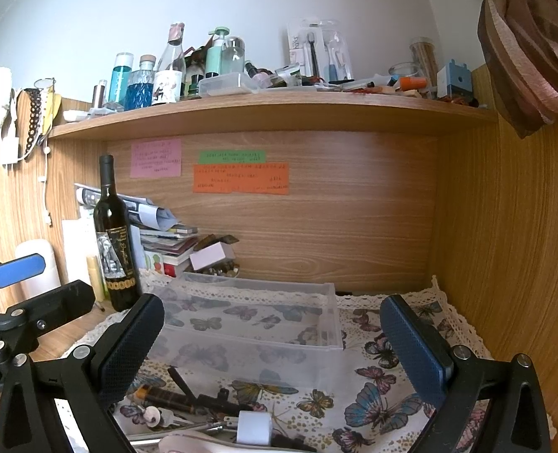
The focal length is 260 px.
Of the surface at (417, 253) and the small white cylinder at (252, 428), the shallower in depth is the small white cylinder at (252, 428).
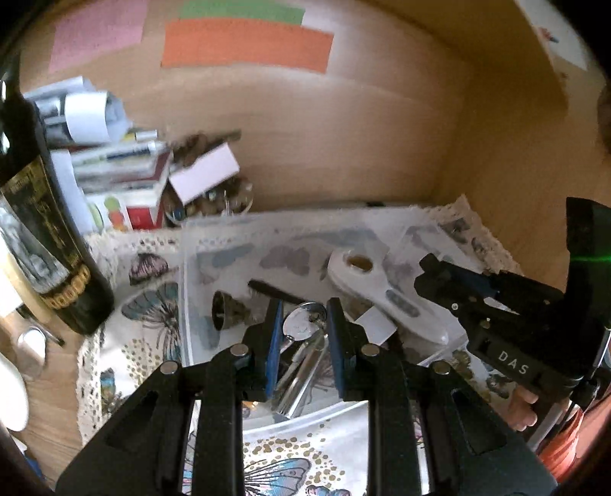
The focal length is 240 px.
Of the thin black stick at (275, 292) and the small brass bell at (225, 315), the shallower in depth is the small brass bell.
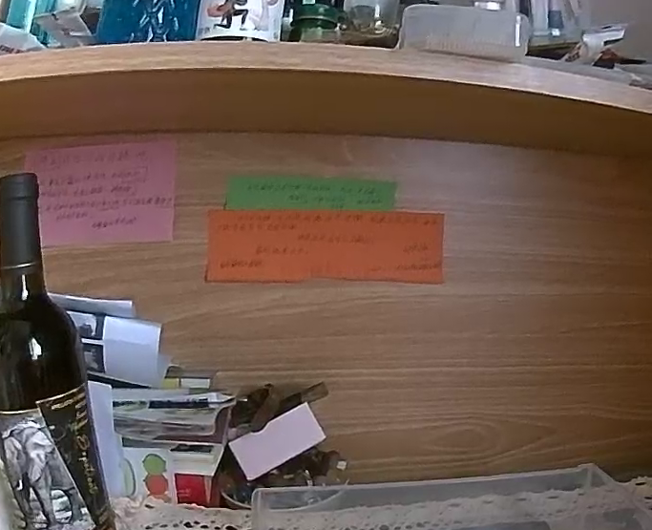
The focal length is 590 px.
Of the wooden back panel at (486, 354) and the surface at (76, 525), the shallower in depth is the surface at (76, 525).
